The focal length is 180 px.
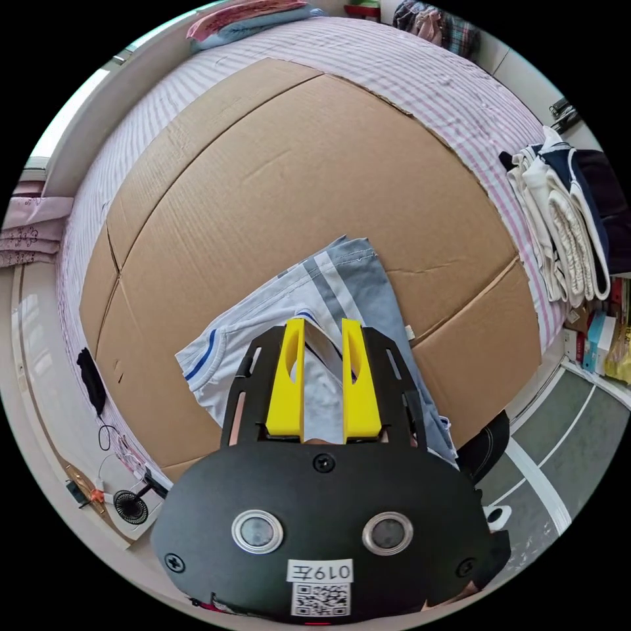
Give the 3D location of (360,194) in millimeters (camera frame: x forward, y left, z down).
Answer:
(236, -63, -189)

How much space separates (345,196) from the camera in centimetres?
24.0

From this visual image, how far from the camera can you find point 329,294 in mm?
253

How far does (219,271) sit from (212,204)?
13.3cm

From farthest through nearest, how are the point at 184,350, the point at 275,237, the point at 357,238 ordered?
the point at 184,350, the point at 275,237, the point at 357,238

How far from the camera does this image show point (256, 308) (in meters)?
0.274

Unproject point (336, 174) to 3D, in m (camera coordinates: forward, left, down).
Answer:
(0.235, -0.029, -0.228)

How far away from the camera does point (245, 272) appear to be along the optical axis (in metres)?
0.280

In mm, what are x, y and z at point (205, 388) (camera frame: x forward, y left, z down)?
(312, 223, 133)

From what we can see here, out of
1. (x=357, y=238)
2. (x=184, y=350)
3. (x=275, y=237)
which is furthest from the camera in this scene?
(x=184, y=350)

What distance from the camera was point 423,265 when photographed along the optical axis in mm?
241

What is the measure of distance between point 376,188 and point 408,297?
0.173 m

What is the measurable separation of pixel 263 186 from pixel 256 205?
0.035 m

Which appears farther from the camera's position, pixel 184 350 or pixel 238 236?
pixel 184 350

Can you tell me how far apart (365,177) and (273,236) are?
17.2 cm

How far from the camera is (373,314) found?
0.253 meters

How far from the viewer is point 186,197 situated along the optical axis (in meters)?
0.271

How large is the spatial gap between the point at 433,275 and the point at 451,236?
73mm

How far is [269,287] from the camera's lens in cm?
27.0

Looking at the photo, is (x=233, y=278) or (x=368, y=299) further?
(x=233, y=278)

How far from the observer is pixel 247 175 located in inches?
9.92

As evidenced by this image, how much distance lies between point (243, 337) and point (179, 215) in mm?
295
